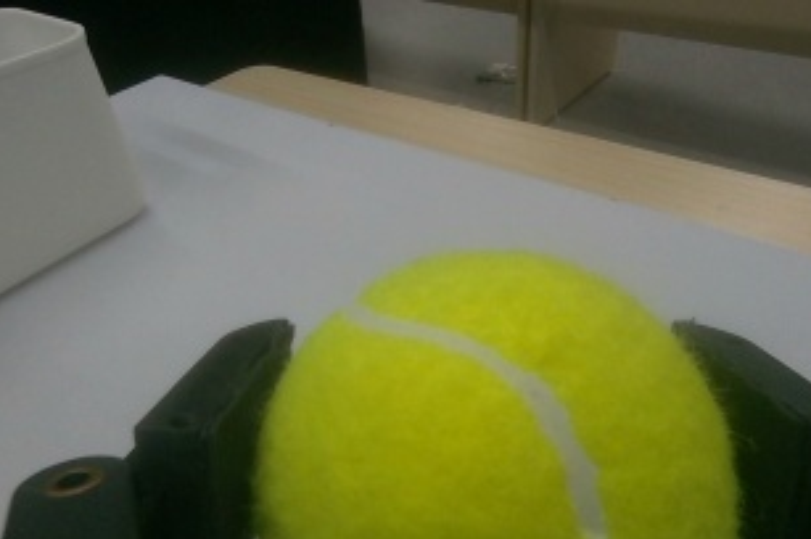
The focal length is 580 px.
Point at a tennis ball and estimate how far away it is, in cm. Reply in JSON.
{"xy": [495, 476], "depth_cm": 6.3}
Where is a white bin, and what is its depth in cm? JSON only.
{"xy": [1, 178], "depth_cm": 25.3}
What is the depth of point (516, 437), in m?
0.06
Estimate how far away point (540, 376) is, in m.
0.07
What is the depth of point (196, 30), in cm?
104.0
